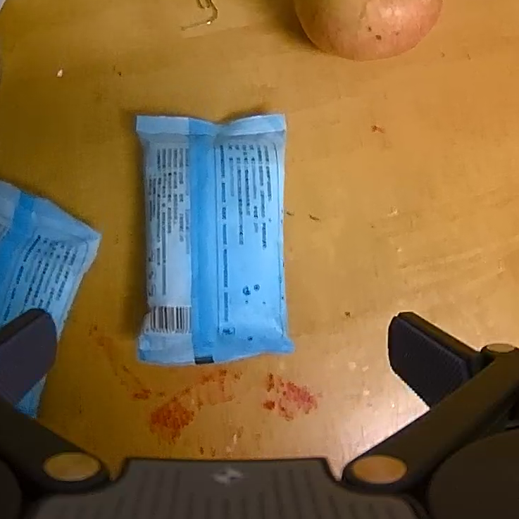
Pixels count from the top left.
- the blue pack at (213,180) estimated length: 12.0 centimeters
- the blue pack at (213,180)_width: 6.5 centimeters
